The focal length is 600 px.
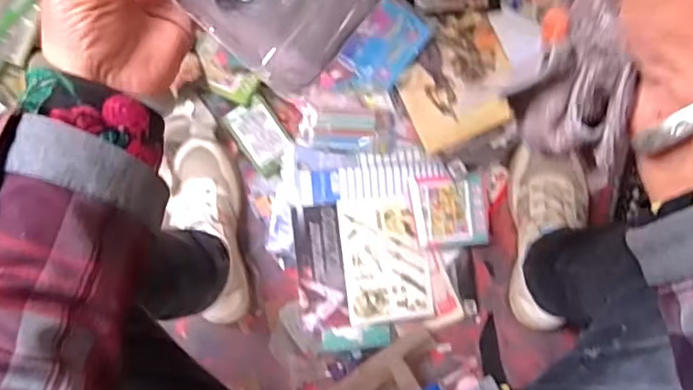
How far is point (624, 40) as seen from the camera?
27.1 centimetres

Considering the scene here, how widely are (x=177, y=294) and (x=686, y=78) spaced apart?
1.710 ft

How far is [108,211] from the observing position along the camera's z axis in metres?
0.301

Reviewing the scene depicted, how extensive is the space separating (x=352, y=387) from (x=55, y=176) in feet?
1.848

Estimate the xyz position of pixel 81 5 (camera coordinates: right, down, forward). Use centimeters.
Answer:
(-13.3, -9.5, 30.2)

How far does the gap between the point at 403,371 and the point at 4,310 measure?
55.3 cm

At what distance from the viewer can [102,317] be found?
0.305m

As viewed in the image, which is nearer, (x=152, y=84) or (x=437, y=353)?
(x=152, y=84)

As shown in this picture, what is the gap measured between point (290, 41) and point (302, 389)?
585 millimetres

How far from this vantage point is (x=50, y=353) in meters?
0.279

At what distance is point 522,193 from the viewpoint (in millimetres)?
743

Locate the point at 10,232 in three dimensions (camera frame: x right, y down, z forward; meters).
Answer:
(-0.159, 0.018, 0.281)

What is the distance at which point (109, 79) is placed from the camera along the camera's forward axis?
0.312 meters

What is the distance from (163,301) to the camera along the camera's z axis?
23.90 inches

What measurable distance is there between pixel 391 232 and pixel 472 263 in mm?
115

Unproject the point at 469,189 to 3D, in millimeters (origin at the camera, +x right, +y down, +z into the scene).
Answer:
(160, -6, 777)

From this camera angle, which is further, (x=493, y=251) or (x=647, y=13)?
(x=493, y=251)

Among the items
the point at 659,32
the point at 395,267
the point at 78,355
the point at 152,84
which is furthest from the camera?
the point at 395,267

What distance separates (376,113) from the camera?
778 millimetres

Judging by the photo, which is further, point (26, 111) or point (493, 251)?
point (493, 251)

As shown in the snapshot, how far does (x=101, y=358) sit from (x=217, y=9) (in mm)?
196

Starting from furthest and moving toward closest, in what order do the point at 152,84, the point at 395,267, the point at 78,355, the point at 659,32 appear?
the point at 395,267, the point at 152,84, the point at 78,355, the point at 659,32

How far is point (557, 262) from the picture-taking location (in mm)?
617
